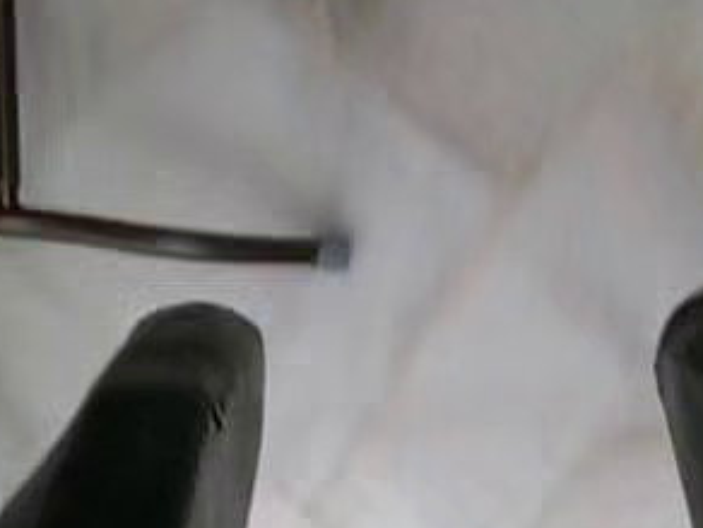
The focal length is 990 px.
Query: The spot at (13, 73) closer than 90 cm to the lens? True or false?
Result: true
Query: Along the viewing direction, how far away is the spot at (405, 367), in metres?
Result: 0.686
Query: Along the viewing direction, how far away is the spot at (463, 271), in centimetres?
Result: 66.7
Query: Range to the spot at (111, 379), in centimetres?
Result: 8.2
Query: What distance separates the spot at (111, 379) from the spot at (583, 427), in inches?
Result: 23.8
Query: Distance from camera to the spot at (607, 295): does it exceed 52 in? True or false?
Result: false
